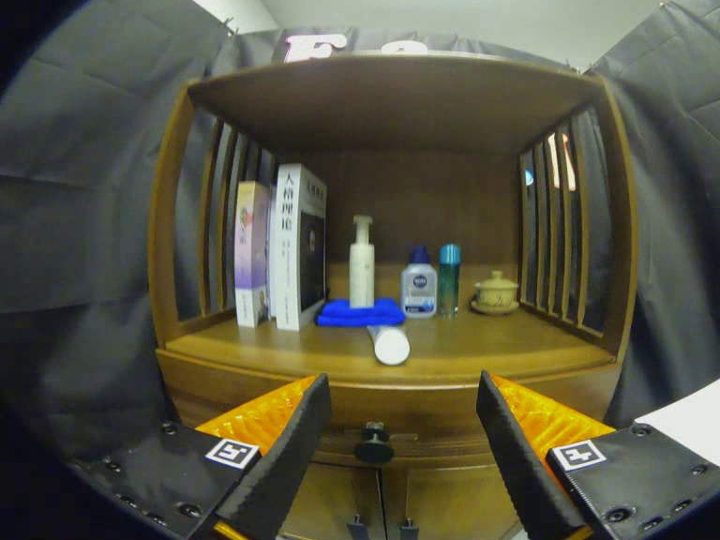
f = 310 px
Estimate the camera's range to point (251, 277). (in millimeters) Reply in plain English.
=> Roughly 428 mm.
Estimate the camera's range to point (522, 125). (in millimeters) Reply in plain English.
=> Roughly 399 mm.
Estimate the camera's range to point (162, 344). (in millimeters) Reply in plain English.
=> Roughly 315 mm.
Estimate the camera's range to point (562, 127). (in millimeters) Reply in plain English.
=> Roughly 365 mm.
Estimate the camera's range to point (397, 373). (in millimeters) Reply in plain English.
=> Roughly 280 mm.
